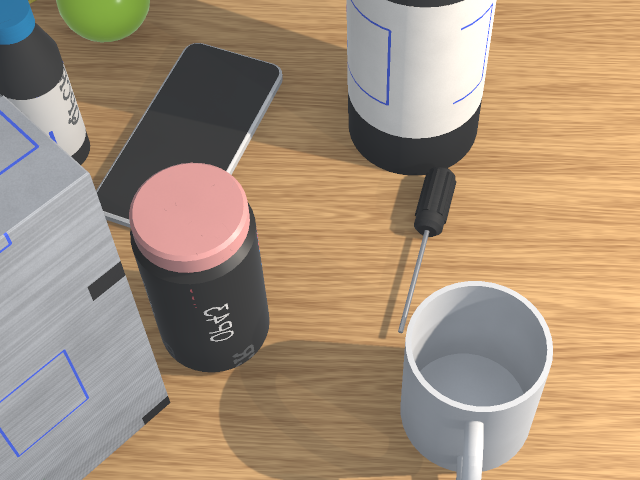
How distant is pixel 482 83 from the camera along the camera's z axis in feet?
2.253

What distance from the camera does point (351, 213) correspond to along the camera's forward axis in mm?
710

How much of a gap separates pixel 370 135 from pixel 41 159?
0.971 ft

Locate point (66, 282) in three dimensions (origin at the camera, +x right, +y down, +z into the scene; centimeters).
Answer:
(-11.2, 1.9, 48.6)

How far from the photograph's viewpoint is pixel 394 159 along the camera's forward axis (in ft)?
2.343

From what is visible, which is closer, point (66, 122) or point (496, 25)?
point (66, 122)

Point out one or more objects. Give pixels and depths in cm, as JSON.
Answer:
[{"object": "phone", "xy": [192, 121], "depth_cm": 74.5}]

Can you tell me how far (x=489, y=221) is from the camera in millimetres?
704

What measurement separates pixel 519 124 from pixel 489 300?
19.4cm

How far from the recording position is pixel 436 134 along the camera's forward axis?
690 millimetres

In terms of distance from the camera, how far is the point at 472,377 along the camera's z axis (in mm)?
641

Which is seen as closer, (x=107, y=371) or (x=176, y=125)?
(x=107, y=371)

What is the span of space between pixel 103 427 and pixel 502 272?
0.853ft

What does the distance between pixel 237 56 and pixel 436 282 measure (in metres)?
0.224

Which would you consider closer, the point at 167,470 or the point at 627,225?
the point at 167,470

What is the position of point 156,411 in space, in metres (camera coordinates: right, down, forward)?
(-0.095, 0.099, 0.635)

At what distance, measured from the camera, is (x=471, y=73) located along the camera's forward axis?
2.157 ft

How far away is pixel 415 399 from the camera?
1.887ft
